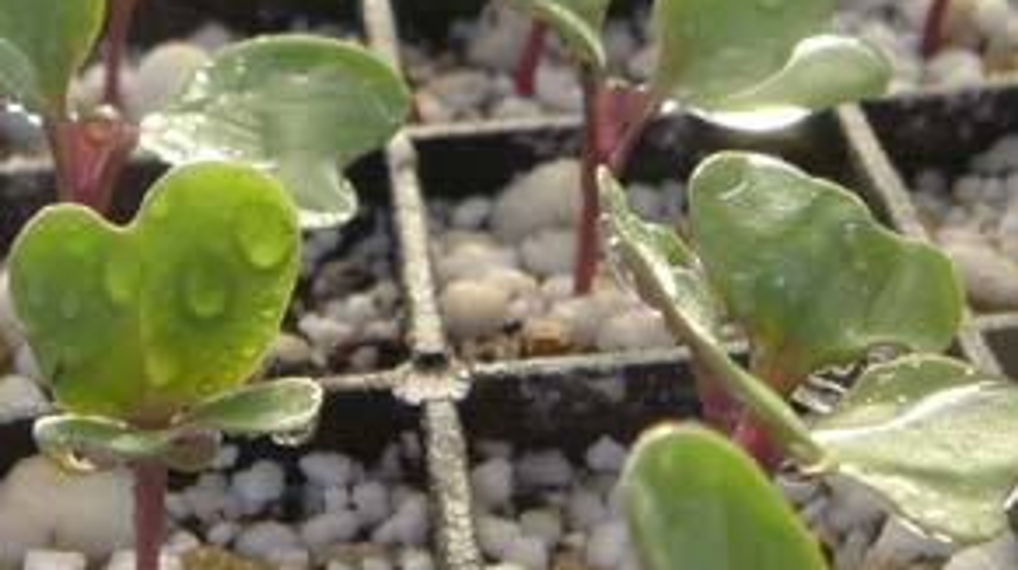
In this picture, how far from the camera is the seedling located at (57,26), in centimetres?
23.1 centimetres

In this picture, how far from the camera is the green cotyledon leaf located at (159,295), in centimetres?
20.5 centimetres

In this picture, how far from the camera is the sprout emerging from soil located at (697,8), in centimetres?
23.5 centimetres

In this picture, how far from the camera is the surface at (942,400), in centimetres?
20.4 centimetres

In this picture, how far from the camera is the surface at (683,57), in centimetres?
23.5 centimetres

